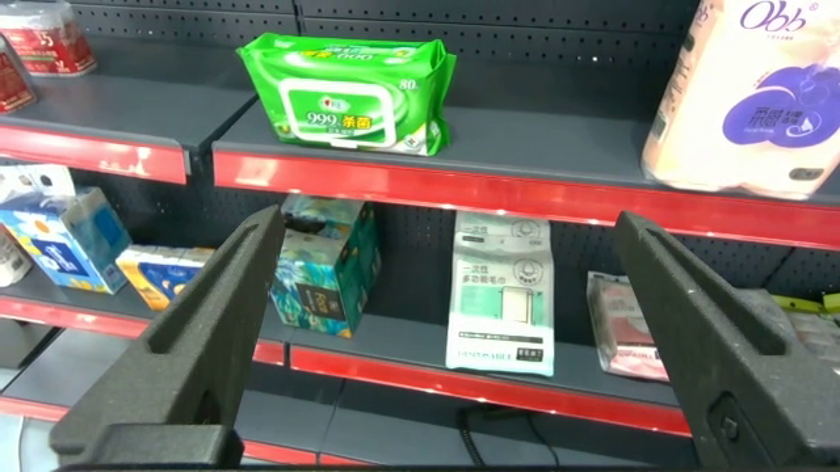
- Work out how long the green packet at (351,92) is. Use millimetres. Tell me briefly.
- The object referred to as the green packet at (351,92) is roughly 178 mm long.
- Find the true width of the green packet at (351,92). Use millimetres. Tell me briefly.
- To fit around the green packet at (351,92), the fingers should spread 102 mm.
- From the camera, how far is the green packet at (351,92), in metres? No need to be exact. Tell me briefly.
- The camera sees the green packet at (351,92) at a depth of 0.39 m.
